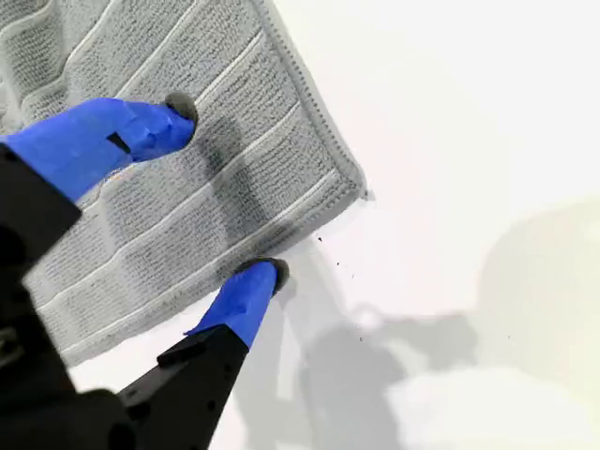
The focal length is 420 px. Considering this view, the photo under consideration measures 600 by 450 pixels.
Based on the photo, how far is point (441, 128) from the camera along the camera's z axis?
0.117m

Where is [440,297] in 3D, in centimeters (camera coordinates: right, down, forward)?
(4.1, 2.2, 12.7)

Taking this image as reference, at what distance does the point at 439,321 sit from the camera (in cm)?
12.9

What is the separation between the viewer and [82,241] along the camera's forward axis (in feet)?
0.582

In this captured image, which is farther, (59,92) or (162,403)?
(59,92)

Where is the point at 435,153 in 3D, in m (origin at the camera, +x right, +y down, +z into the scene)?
(0.037, -0.020, 0.119)

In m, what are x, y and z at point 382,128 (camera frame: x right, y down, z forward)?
(0.023, -0.028, 0.123)

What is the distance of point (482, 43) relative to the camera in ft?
0.357

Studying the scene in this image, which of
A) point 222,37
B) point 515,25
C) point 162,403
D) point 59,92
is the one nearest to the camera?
point 162,403

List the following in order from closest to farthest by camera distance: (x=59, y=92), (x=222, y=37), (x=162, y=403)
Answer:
1. (x=162, y=403)
2. (x=222, y=37)
3. (x=59, y=92)

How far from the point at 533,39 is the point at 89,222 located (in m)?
0.165

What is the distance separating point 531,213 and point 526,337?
0.036 meters

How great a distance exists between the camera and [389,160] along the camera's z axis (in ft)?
0.408

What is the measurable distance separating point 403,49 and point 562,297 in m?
0.080

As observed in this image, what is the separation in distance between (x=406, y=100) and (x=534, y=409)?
97mm

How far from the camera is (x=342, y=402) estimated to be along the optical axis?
150 mm

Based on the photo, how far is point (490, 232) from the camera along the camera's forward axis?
0.118 metres

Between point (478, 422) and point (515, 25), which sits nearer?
point (515, 25)

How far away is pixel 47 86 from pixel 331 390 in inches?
6.18

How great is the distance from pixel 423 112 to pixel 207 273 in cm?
9.3

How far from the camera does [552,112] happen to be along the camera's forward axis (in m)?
0.106

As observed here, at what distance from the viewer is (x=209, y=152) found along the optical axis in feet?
0.469
